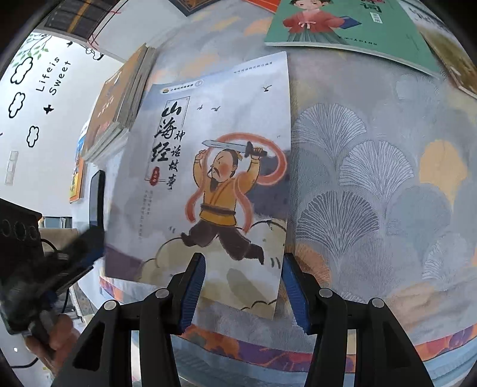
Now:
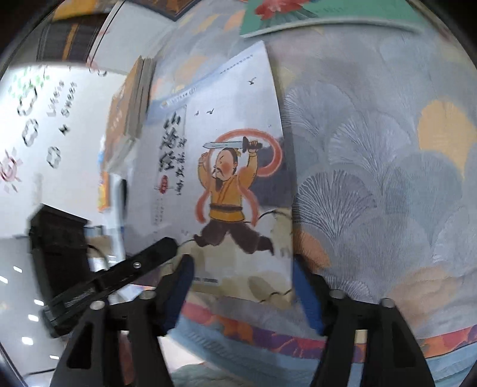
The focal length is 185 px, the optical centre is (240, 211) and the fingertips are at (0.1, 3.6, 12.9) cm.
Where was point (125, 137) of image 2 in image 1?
[114, 124]
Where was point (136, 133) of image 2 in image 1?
[127, 122]
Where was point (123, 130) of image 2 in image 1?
[114, 115]
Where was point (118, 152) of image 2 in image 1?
[103, 140]
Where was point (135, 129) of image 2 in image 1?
[126, 117]
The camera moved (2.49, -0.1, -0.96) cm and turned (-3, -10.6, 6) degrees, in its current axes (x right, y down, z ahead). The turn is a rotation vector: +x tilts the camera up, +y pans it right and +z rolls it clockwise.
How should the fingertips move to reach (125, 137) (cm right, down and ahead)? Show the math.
In image 1: (114, 124)
Lens distortion: too large to triangulate
Depth by eye ≈ 21.5 cm
Right of the camera ≈ -16.9 cm
Down from the camera ≈ -10.8 cm
From the fingertips = (right, down, depth) - fingertips = (-16.9, -10.8, 21.5) - (0.1, 3.6, 12.9) = (-17.0, -14.4, 8.6) cm
Would closing now pinch that exact spot? no
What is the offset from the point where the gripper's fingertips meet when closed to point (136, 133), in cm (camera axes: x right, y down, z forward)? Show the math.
In image 1: (127, 122)
Lens distortion: too large to triangulate
Depth by eye ≈ 22.8 cm
Right of the camera ≈ -15.7 cm
Down from the camera ≈ -11.7 cm
From the fingertips = (right, down, depth) - fingertips = (-15.7, -11.7, 22.8) - (0.1, 3.6, 12.9) = (-15.8, -15.3, 9.9) cm
Would closing now pinch that exact spot? no
